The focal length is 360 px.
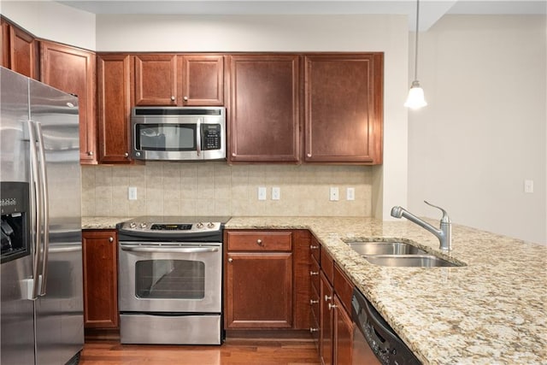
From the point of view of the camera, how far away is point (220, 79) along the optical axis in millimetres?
2842

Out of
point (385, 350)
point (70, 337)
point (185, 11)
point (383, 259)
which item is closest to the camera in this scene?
point (385, 350)

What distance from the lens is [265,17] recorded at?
283 centimetres

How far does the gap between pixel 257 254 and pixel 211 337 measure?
68cm

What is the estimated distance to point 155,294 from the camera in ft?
8.59

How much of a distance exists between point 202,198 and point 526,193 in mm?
2862

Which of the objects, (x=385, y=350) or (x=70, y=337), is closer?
(x=385, y=350)

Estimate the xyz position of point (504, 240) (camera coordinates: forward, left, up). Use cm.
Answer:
(191, -122, -31)

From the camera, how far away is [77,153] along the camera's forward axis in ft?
7.50

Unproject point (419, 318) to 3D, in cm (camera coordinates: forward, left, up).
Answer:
(87, -35, -33)

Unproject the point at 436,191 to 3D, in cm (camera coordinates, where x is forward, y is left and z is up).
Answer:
(319, -144, -8)

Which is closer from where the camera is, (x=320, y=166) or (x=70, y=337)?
(x=70, y=337)

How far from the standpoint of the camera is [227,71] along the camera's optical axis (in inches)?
112

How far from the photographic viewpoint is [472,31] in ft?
10.3

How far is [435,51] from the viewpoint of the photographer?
3139 mm

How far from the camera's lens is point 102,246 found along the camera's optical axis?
8.55 feet

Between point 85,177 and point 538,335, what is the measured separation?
3.26 meters

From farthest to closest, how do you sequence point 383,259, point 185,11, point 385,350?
point 185,11
point 383,259
point 385,350

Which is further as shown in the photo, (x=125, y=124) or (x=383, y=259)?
(x=125, y=124)

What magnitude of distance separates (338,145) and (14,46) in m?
2.34

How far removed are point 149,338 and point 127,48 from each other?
2205mm

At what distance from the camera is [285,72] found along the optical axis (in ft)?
9.32

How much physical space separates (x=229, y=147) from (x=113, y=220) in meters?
1.10
